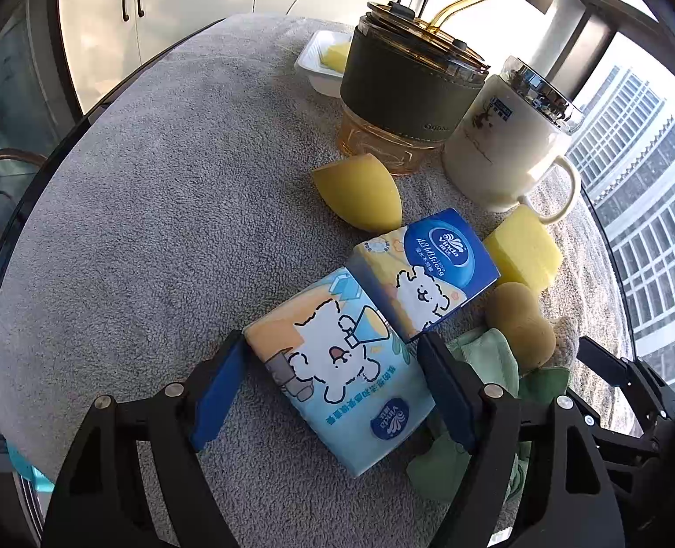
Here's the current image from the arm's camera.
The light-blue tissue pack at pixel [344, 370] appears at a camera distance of 9.9 cm.
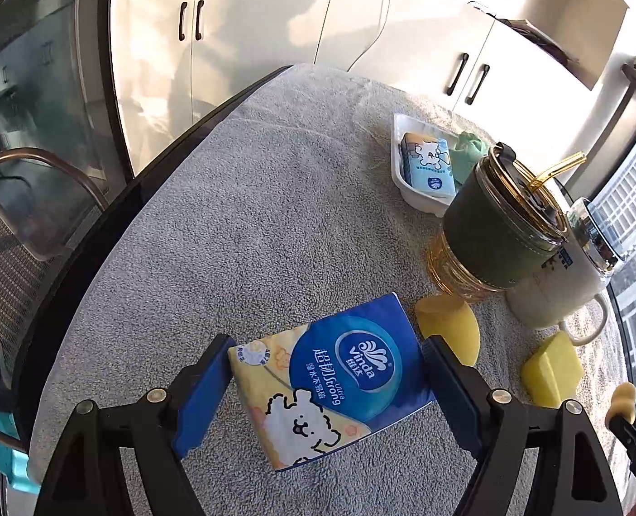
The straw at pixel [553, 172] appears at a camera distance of 13.6 cm.
